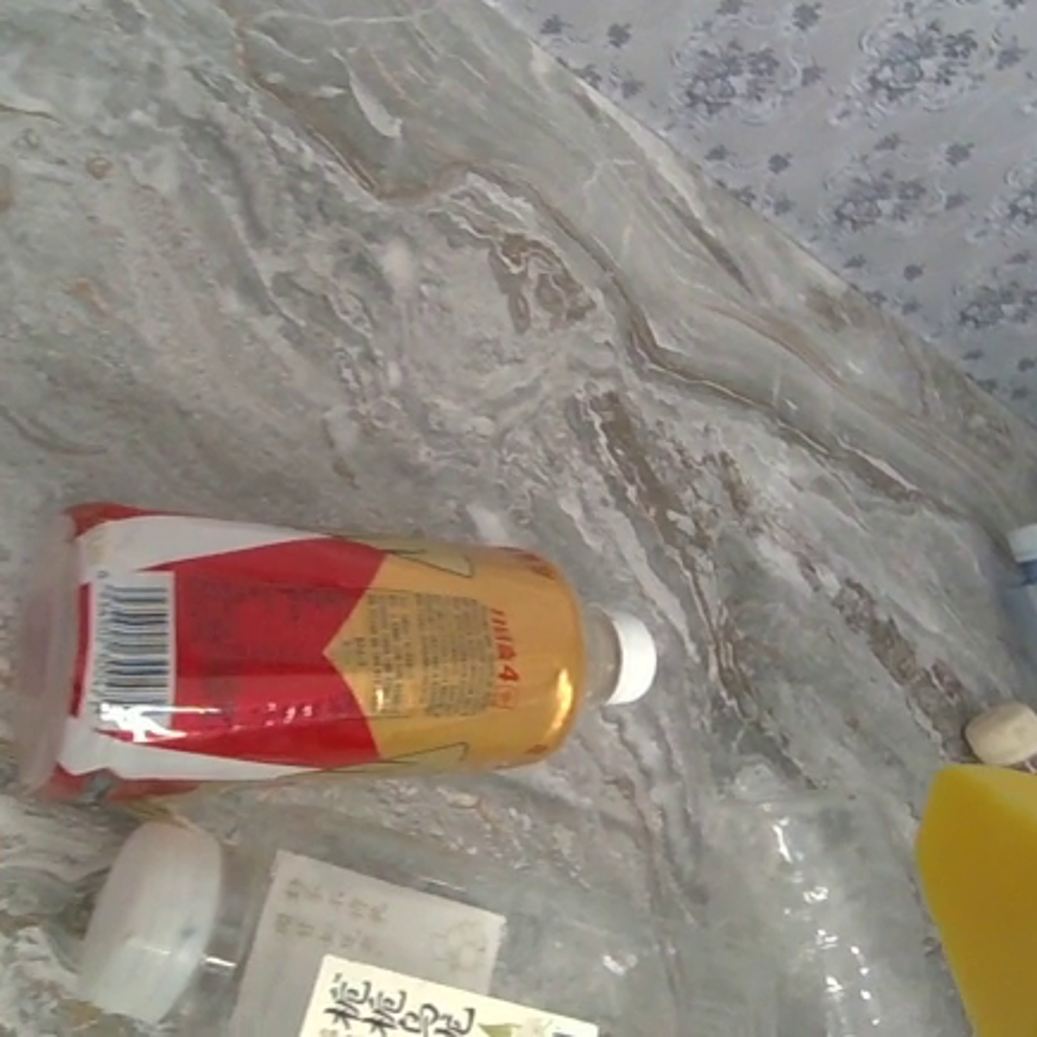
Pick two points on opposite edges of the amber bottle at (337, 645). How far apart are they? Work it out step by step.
Real size ≈ 5.6 cm
Edge pixels: (332, 771), (342, 535)
Apparent size = √((342 − 332)² + (771 − 535)²) = 236 px
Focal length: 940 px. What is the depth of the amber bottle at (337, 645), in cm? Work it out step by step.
Depth = focal length × real size ÷ apparent size = 940 × 5.6 ÷ 236 = 22.3 cm
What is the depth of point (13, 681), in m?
0.237
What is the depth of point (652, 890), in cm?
32.4
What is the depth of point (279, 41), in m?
0.359
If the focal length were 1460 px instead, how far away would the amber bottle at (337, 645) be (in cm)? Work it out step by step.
Depth = focal length × real size ÷ apparent size = 1460 × 5.6 ÷ 236 = 34.6 cm
